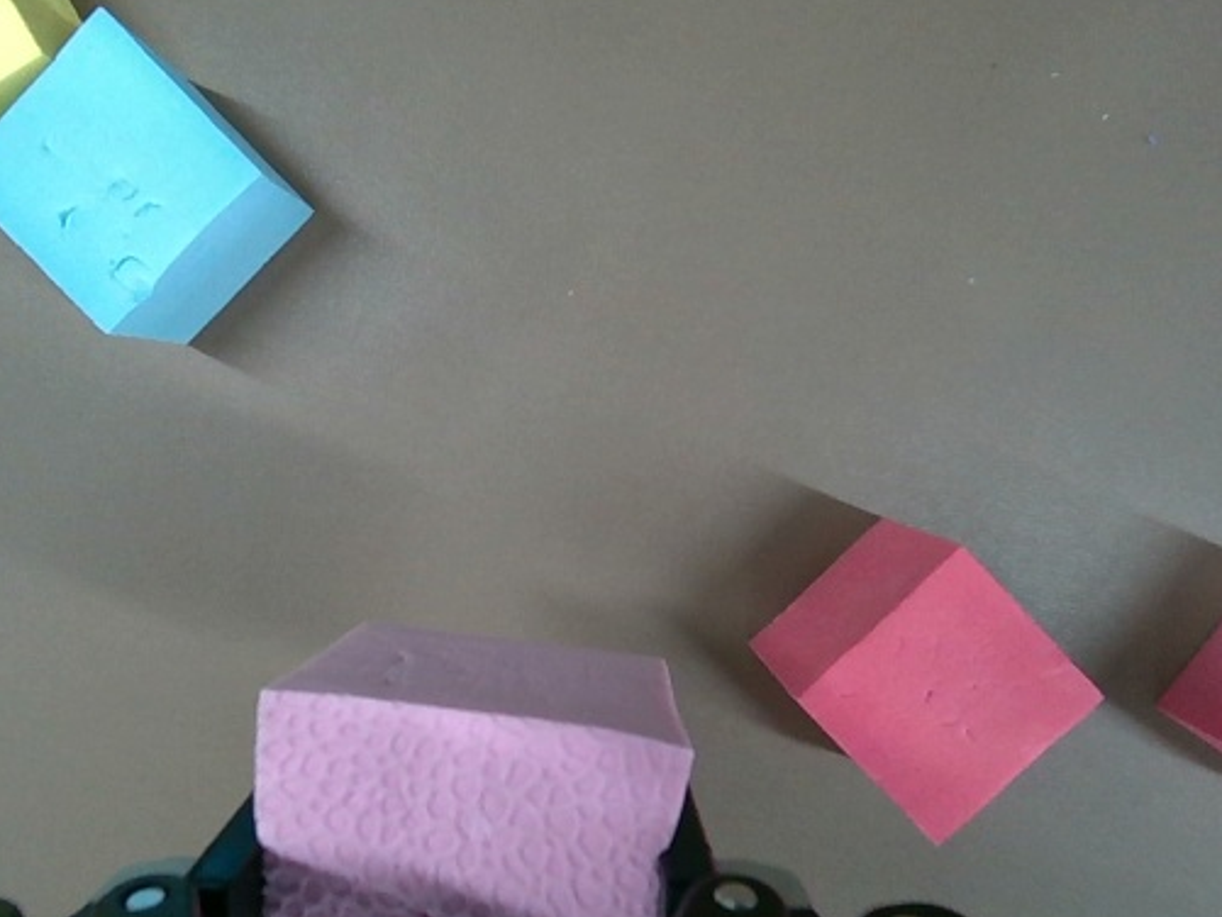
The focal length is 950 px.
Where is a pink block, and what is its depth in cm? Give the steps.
Position in the image: (906, 652)
Edges: (830, 570), (1020, 772)
Size in the image = sqrt((1020 - 830)**2 + (772 - 570)**2) = 277 px
True size ~ 7.9 cm
Distance = focal length * true size / size in the image = 950 * 7.9 / 277 = 27.1 cm
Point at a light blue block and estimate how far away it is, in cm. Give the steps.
Position in the image: (110, 171)
Edges: (48, 273), (211, 105)
Size in the image = sqrt((211 - 48)**2 + (273 - 105)**2) = 234 px
True size ~ 6.3 cm
Distance = focal length * true size / size in the image = 950 * 6.3 / 234 = 25.6 cm
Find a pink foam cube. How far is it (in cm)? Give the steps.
Position in the image: (467, 798)
Edges: (263, 839), (656, 871)
Size in the image = sqrt((656 - 263)**2 + (871 - 839)**2) = 394 px
True size ~ 5.0 cm
Distance = focal length * true size / size in the image = 950 * 5.0 / 394 = 12.1 cm
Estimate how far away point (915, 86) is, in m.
0.297
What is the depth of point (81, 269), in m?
0.251
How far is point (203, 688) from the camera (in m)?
0.323
